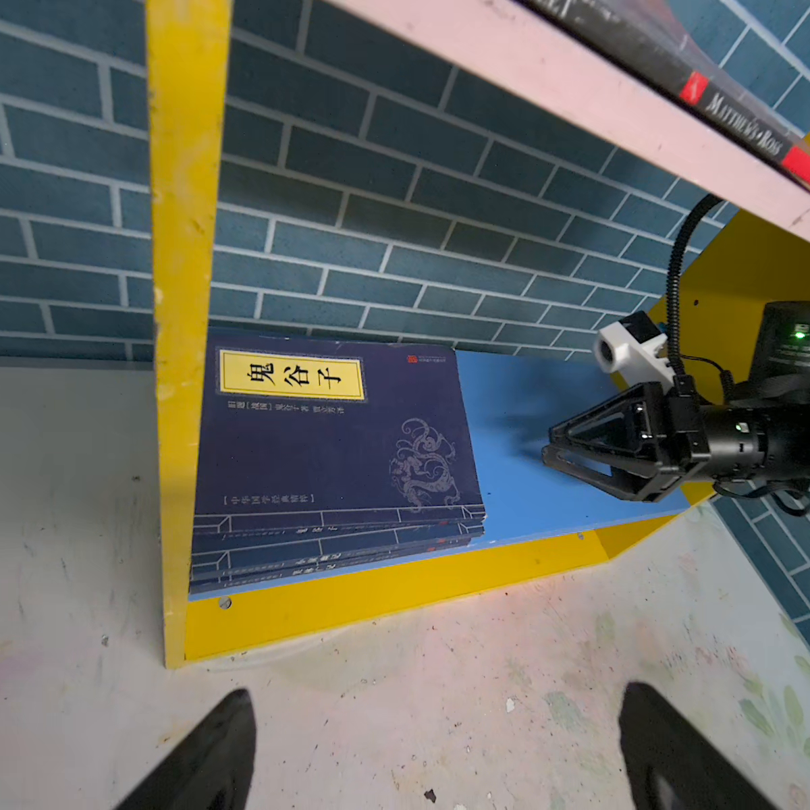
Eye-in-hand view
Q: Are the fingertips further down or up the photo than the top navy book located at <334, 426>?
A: down
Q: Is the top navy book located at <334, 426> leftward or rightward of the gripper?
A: left
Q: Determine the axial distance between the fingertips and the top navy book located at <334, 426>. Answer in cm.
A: 20.2
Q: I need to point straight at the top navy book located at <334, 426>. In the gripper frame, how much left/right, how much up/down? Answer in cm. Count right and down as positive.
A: [-6.7, 4.1]
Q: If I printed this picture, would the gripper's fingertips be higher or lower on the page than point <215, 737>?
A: higher
